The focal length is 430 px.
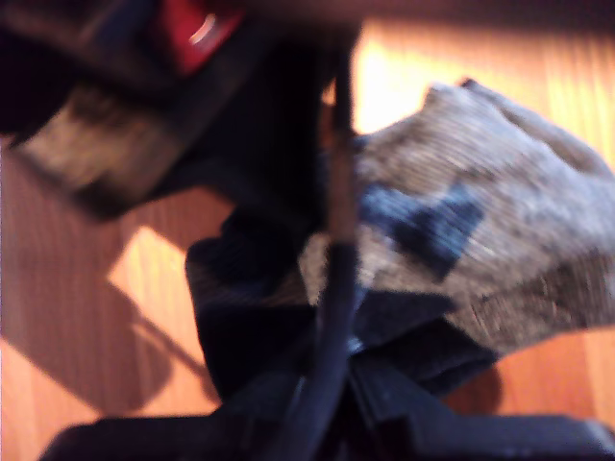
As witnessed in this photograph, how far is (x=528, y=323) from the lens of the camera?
0.420 ft

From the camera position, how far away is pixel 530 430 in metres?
0.054

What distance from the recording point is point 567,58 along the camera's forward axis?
13.3cm

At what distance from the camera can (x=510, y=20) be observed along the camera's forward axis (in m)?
0.134

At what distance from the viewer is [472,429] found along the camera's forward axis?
5.5 cm

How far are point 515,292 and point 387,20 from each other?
9.2cm

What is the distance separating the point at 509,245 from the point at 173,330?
0.355 feet

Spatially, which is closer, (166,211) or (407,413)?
(407,413)

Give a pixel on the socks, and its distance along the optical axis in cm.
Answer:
(480, 250), 12.0 cm

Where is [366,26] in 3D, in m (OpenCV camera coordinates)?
(0.015, -0.068, 0.138)

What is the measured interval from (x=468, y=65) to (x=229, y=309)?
105mm

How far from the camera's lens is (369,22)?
0.138 m

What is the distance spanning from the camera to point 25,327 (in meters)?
0.152

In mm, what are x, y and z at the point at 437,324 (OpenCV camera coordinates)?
(34, 24, 124)

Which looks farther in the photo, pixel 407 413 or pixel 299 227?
pixel 299 227

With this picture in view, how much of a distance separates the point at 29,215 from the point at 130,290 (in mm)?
45

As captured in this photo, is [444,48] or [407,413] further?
[444,48]

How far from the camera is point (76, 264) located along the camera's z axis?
0.491ft
